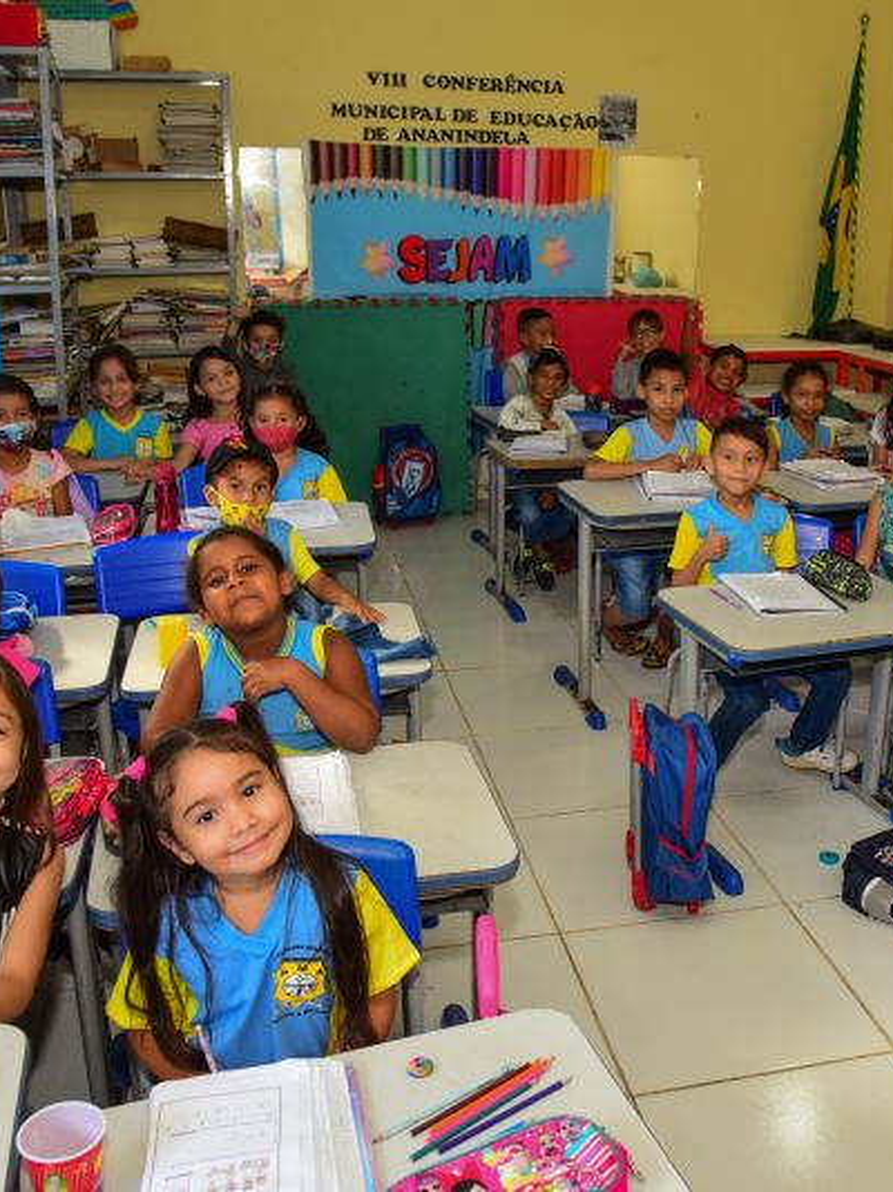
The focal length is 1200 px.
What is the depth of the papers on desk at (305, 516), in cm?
384.8
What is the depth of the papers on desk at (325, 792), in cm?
200.8
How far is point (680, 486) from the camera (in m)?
4.14
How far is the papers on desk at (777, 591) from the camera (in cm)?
310.9
